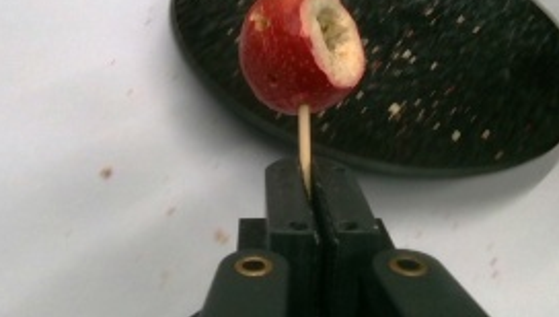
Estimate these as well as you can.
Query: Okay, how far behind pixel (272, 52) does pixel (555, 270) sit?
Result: 90 mm
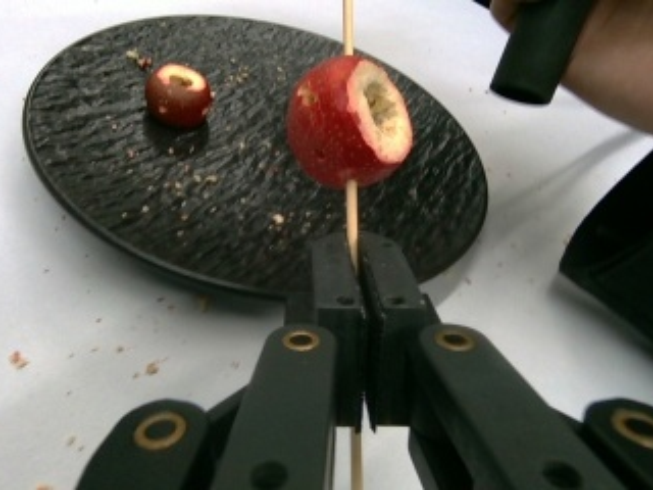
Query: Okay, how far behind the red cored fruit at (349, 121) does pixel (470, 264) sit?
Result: 126 mm
